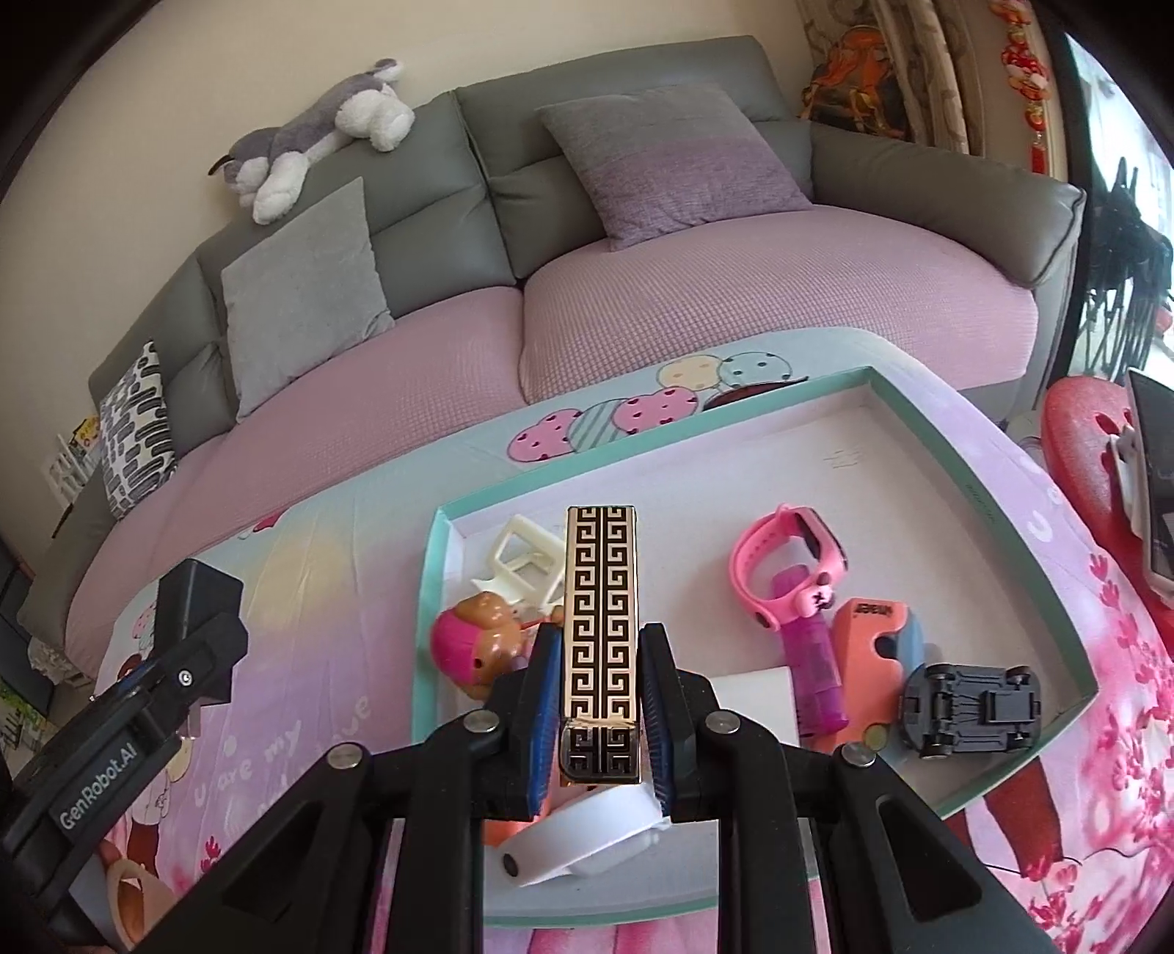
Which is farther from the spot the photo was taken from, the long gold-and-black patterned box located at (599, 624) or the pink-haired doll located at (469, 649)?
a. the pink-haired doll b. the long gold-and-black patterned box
a

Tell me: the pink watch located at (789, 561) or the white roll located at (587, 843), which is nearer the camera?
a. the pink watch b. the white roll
b

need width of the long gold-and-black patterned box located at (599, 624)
1.9 centimetres.

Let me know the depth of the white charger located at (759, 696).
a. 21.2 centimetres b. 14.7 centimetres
b

